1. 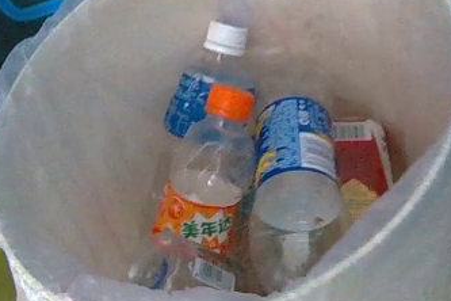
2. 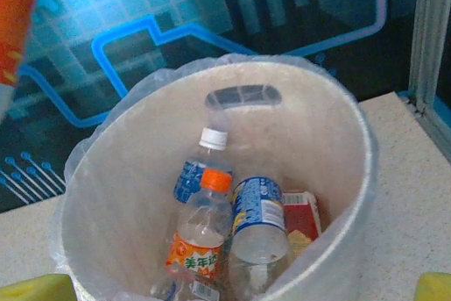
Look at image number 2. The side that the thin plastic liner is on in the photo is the left.
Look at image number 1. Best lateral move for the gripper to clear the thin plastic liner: right.
